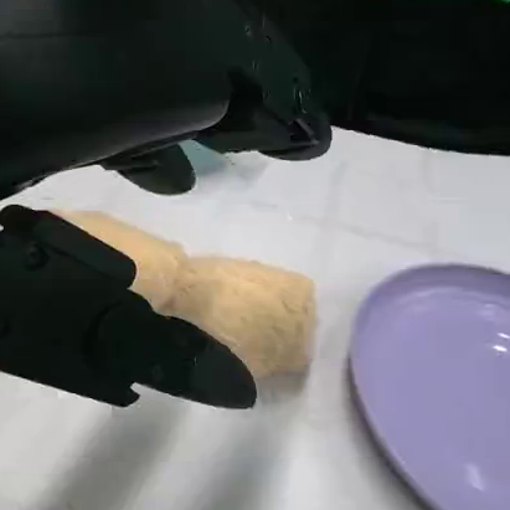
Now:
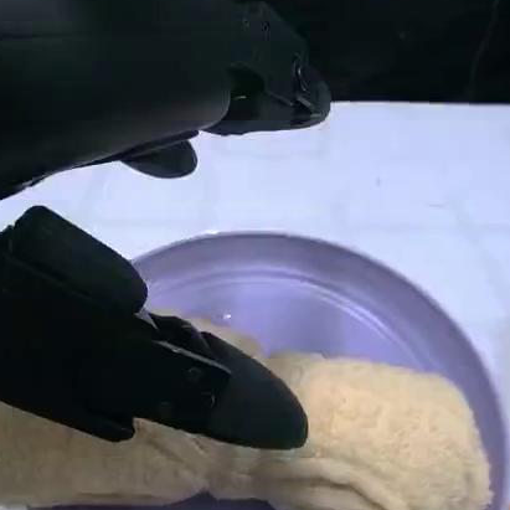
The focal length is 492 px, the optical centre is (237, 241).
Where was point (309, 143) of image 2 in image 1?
out of view
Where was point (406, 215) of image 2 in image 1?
out of view
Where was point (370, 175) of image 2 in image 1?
out of view
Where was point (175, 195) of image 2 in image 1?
[403, 215]
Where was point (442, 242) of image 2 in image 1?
out of view
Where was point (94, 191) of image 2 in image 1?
[335, 196]
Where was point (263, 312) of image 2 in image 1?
[497, 334]
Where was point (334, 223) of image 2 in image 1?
out of view
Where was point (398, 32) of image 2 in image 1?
out of view
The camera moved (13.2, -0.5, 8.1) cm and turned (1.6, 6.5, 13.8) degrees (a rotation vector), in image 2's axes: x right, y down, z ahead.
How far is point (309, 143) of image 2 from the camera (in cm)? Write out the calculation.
In image 1: out of view, so can't triangulate
Estimated depth ≈ 41.9 cm
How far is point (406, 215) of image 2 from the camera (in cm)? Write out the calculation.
In image 1: out of view, so can't triangulate
Estimated depth ≈ 33.8 cm
